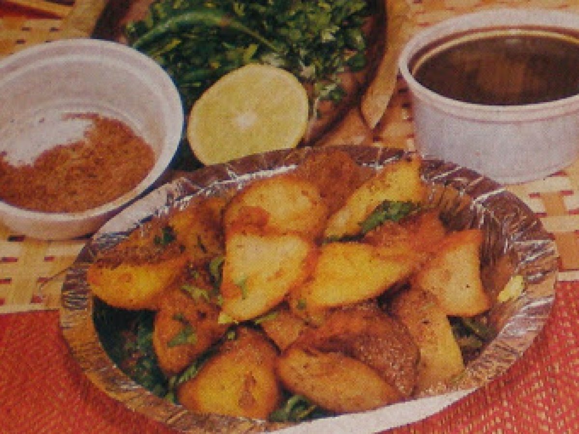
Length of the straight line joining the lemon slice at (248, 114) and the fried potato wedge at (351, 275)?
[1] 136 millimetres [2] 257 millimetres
1
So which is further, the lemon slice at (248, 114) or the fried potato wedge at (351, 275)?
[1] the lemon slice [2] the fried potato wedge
1
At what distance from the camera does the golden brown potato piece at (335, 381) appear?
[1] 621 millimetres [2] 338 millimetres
2
